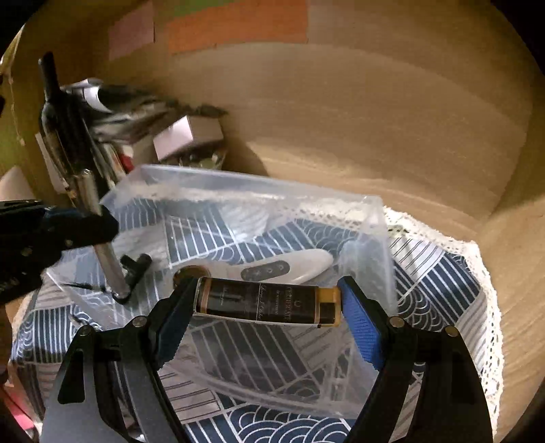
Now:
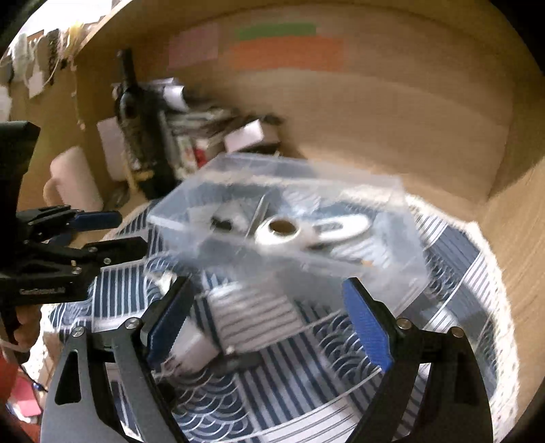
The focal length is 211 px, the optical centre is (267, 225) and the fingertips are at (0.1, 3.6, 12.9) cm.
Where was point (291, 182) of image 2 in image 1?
[231, 196]
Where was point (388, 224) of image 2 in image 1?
[360, 256]
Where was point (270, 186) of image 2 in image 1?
[205, 201]
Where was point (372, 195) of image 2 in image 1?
[342, 211]
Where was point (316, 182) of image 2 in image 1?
[264, 196]
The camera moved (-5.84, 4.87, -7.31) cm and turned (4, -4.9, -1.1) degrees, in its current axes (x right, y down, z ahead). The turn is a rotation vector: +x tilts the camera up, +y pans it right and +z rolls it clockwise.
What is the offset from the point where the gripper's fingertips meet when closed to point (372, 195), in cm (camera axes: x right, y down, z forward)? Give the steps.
Match in image 1: (342, 211)
Lens distortion: too large to triangulate
Estimated depth ≈ 28.1 cm
Right of the camera ≈ 15.4 cm
Down from the camera ≈ -4.4 cm
From the fingertips = (right, down, depth) − fingertips = (15.4, -4.4, 28.1) − (0.1, 3.6, 12.9) = (15.3, -8.0, 15.2) cm
Between the fingers? no
